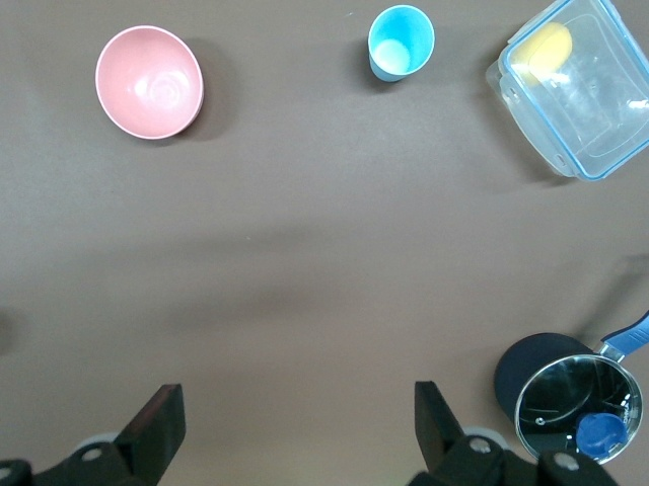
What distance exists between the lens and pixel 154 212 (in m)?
0.567

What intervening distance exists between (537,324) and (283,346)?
389 mm

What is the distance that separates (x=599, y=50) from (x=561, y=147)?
0.412 feet

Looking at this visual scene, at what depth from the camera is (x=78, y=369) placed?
0.613 metres

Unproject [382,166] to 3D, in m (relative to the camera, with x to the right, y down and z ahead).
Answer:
(0.079, -0.110, 0.551)

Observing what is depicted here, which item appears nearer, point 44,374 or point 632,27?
point 632,27

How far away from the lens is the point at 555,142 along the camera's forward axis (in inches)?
18.64

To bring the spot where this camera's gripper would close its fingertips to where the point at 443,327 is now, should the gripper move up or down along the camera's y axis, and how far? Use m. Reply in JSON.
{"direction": "down", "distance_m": 0.066}

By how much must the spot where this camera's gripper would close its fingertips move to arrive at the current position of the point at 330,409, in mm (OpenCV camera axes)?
(16, 203, 457)

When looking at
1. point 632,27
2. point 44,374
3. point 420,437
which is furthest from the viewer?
point 44,374

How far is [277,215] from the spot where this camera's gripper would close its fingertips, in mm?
419

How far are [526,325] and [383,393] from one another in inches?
9.54

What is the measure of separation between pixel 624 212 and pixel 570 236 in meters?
0.082

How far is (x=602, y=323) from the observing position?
59.1 cm

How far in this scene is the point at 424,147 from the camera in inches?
21.50

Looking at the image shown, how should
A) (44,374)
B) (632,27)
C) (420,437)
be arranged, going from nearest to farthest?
1. (420,437)
2. (632,27)
3. (44,374)

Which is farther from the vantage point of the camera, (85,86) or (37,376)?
(37,376)

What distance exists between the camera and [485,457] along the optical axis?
99 millimetres

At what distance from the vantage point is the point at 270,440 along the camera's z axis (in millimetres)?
632

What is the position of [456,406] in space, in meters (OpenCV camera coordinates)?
(0.206, 0.257, 0.618)

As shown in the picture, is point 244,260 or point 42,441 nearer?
point 244,260

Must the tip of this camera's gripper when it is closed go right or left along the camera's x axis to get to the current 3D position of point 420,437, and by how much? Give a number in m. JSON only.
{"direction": "right", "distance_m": 0.045}

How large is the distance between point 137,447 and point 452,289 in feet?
1.733

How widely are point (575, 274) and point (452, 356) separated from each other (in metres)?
0.218

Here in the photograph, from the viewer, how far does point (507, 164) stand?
54.9 cm

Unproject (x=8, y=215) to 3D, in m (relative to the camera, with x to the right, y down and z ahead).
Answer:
(-0.466, -0.043, 0.569)

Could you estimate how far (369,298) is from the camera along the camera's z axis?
0.587 metres
